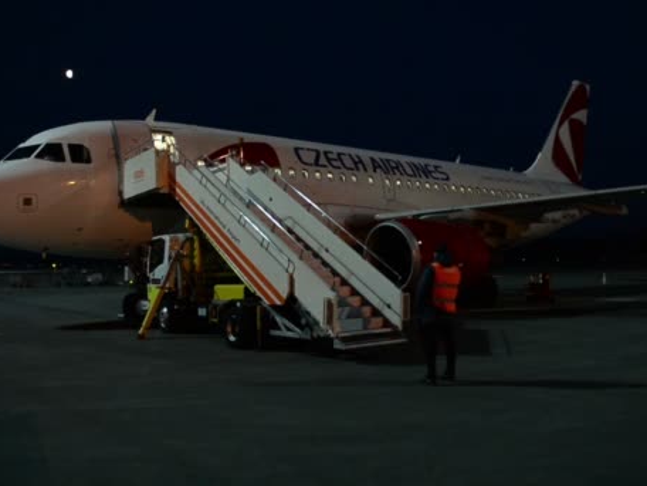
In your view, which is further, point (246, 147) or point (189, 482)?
point (246, 147)

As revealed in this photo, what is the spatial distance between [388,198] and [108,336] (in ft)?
25.5

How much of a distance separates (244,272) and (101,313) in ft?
23.2

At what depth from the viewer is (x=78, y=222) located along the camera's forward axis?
12474mm

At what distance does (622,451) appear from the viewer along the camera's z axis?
4459mm

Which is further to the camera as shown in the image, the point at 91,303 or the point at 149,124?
the point at 91,303

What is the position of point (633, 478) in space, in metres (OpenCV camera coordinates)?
(1.69, 1.28, 3.91)

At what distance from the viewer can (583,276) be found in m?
36.6

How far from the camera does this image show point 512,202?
47.4ft

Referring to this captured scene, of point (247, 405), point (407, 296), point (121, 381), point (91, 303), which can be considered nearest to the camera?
point (247, 405)

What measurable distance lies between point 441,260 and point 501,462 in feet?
10.2

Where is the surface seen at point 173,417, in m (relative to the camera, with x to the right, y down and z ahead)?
(-1.15, 1.33, 5.55)

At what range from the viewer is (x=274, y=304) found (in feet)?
30.2

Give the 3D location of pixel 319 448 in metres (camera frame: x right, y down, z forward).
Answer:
(-0.02, 1.31, 4.60)

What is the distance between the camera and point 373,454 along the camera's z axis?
4.46 metres

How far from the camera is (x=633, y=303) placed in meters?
17.6

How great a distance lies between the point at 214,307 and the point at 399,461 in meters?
6.76

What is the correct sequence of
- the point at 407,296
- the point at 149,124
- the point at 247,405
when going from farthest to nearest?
the point at 149,124 → the point at 407,296 → the point at 247,405

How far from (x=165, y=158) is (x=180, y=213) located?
1718 mm

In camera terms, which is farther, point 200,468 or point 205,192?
point 205,192

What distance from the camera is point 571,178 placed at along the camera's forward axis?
27232 millimetres

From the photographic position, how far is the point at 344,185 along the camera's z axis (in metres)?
15.8

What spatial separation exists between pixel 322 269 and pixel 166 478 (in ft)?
19.2
